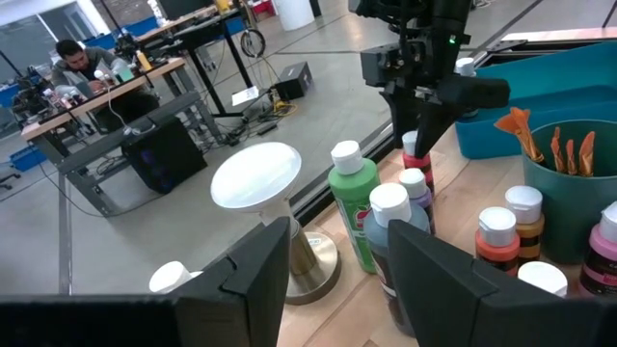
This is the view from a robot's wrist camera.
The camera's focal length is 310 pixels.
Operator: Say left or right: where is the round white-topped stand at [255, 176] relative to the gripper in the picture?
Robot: left
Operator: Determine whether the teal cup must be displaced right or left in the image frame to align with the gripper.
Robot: left
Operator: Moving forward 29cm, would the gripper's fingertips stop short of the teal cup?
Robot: no
